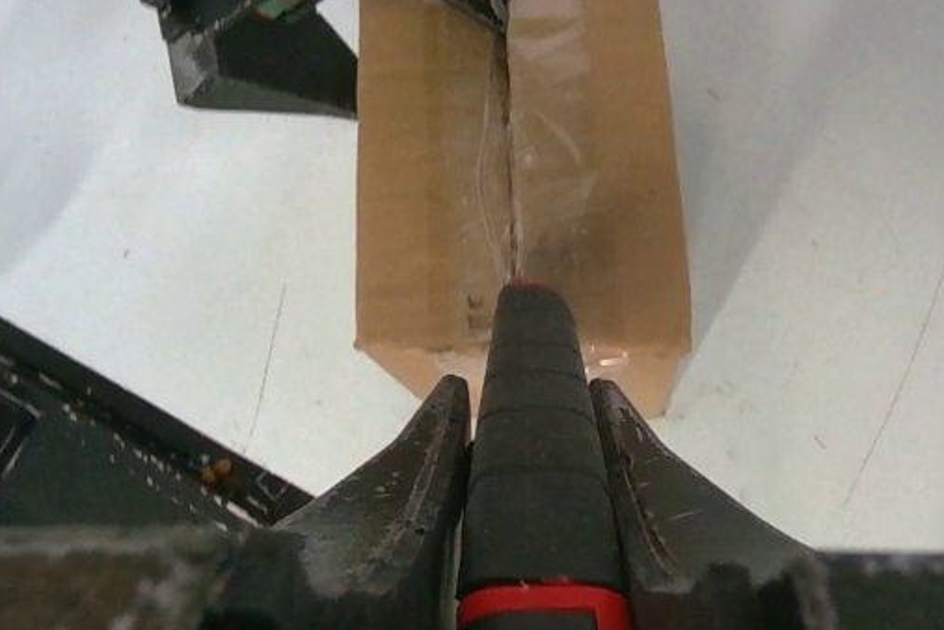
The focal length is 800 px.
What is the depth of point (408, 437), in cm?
11.5
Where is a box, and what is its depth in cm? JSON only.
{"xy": [514, 127], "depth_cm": 23.5}
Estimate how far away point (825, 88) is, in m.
0.37
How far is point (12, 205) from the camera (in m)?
0.40
